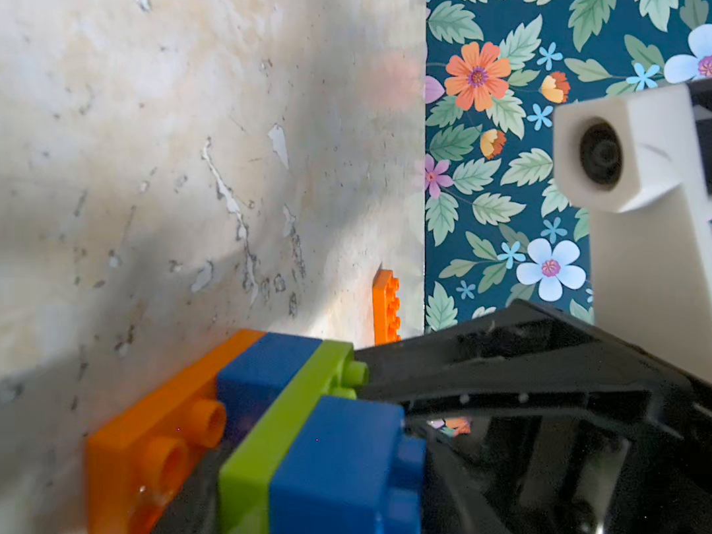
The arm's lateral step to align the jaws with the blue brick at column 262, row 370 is 1.9 centimeters to the left.
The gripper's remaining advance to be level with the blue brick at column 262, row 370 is 2.6 centimeters.
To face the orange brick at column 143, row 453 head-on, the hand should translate 3.9 centimeters to the left and 0.6 centimeters up.
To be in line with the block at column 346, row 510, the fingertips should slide 0.2 centimeters to the right.
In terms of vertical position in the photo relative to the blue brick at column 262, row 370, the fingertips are further down.
